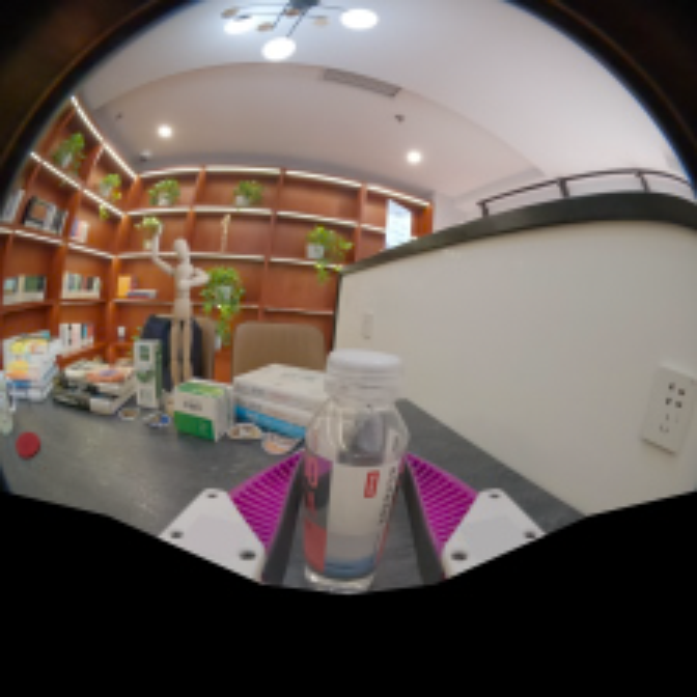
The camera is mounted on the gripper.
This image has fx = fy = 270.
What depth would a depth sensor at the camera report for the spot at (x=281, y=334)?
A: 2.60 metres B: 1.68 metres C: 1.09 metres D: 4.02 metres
C
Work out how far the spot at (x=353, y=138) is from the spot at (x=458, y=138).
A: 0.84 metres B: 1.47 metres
A
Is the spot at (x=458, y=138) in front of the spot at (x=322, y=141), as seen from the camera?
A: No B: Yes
B
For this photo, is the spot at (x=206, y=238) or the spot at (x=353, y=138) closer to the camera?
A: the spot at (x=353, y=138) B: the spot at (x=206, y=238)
A
